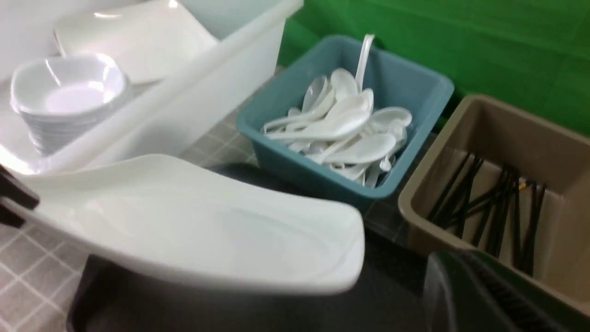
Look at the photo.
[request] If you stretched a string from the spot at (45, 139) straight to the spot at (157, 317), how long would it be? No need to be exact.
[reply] 25 centimetres
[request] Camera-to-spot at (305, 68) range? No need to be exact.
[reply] 68 centimetres
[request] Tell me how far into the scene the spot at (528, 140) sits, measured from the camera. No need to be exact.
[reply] 64 centimetres
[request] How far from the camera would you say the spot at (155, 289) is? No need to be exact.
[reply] 47 centimetres
